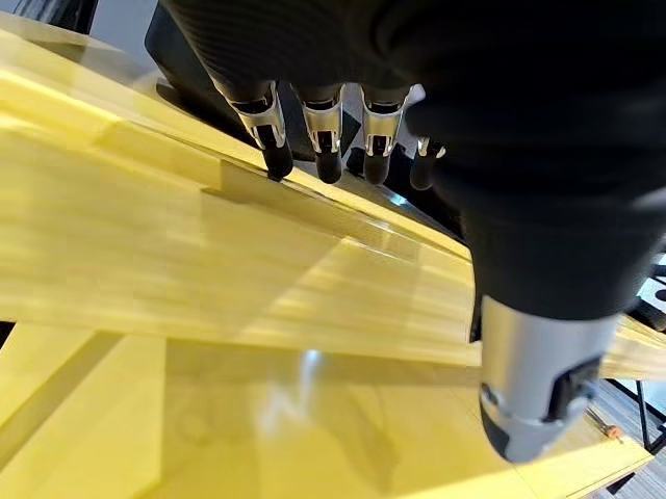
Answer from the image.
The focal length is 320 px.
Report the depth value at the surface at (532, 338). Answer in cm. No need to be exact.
Approx. 6 cm
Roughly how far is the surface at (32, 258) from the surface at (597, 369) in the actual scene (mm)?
Approx. 124 mm
